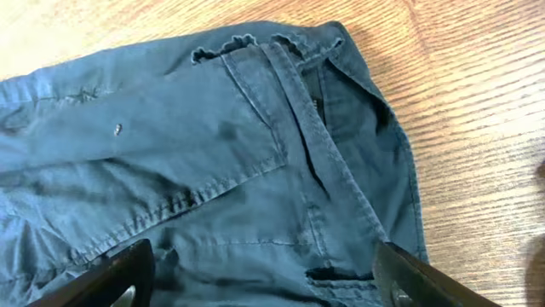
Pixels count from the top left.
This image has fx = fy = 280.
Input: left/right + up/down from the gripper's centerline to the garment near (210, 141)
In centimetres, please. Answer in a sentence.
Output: Lining the jaws up with the garment requires a translation of 3 cm left and 2 cm up.
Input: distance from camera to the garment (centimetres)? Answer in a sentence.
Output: The distance between the lens and the garment is 13 cm.
